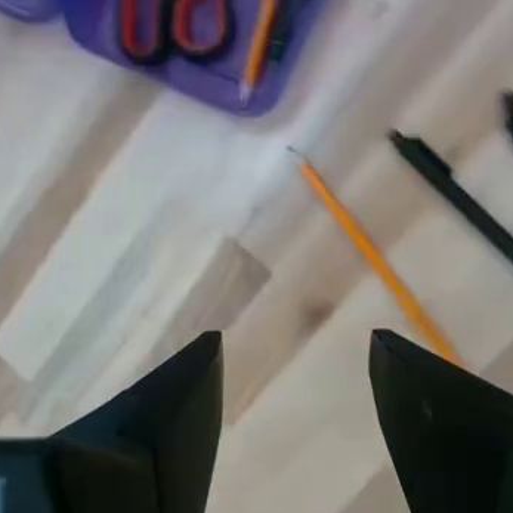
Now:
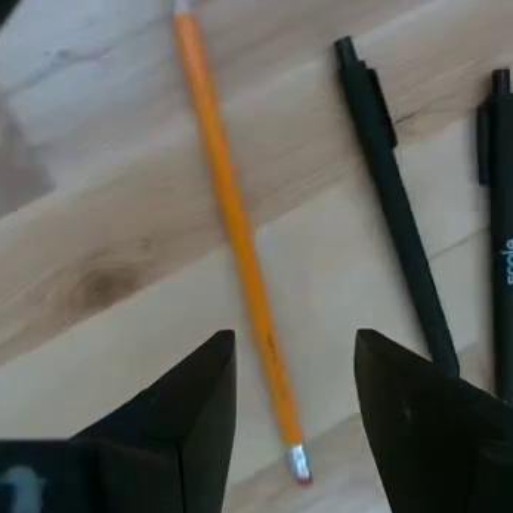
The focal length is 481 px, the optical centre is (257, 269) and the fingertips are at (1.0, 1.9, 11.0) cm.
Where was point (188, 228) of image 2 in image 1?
[347, 267]
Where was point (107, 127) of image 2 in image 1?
[287, 234]
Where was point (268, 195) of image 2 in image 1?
[385, 232]
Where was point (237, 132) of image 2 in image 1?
[354, 206]
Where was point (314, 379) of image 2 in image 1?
[464, 332]
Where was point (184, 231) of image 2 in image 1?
[346, 270]
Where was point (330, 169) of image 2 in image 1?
[418, 203]
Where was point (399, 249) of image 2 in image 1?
[485, 232]
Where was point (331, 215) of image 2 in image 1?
[433, 228]
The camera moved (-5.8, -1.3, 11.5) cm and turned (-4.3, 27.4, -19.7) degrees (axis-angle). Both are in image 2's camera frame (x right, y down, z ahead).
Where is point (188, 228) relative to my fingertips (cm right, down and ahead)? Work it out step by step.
Match in image 1: (347, 267)
Lens distortion: small
Without the rotation = (347, 267) rotated by (4.3, -27.4, 19.7) degrees = (118, 221)
Parallax in x = 118 - 188 = -70 px
Pixels from centre = 118 - 257 = -139 px
Depth = (focal length · move right - pixels from centre · move ahead) / parallax = (481 · (-5.8) - (-139) · 11.5) / (-70) = (-2789.8 - (-1598.5)) / (-70) = -1191.3 / (-70) = 17.0 cm
Right of the camera = (x - centre x) · depth / focal length = (188 - 257) · 17.0 / 481 = -2.4 cm
Down from the camera = (y - centre y) · depth / focal length = (228 - 269) · 17.0 / 481 = -1.4 cm
From the fingertips = (right, down, depth) - fingertips = (-2.4, -1.4, 17.0) - (1.0, 1.9, 11.0) = (-3.4, -3.3, 6.0) cm
If I closed now, would that point be between the fingertips? no
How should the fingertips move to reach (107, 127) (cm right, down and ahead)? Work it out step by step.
Match in image 1: (287, 234)
Lens distortion: small
Without the rotation = (287, 234) rotated by (4.3, -27.4, 19.7) degrees = (67, 164)
Parallax in x = 67 - 107 = -40 px
Pixels from centre = 67 - 257 = -190 px
Depth = (focal length · move right - pixels from centre · move ahead) / parallax = (481 · (-5.8) - (-190) · 11.5) / (-40) = (-2789.8 - (-2185)) / (-40) = -604.8 / (-40) = 15.1 cm
Right of the camera = (x - centre x) · depth / focal length = (107 - 257) · 15.1 / 481 = -4.7 cm
Down from the camera = (y - centre y) · depth / focal length = (127 - 269) · 15.1 / 481 = -4.5 cm
From the fingertips = (right, down, depth) - fingertips = (-4.7, -4.5, 15.1) - (1.0, 1.9, 11.0) = (-5.7, -6.4, 4.1) cm
If I closed now, would that point be between the fingertips? no
